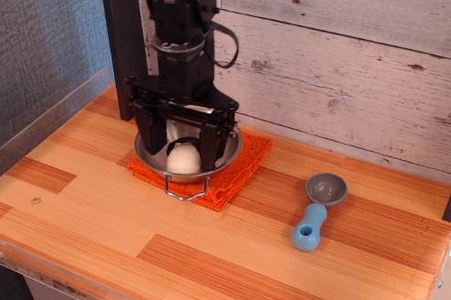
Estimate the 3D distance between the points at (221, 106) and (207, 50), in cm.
4.8
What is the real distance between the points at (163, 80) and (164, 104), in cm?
3.4
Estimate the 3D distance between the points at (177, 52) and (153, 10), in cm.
3.8
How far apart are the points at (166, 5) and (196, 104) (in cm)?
7.9
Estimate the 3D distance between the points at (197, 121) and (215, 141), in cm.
2.4
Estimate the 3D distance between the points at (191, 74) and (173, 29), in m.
0.04
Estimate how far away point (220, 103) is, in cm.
44.0
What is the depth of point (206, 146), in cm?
45.9
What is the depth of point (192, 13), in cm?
39.7
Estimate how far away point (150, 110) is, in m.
0.47
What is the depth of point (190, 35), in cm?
40.5
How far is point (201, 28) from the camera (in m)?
0.41
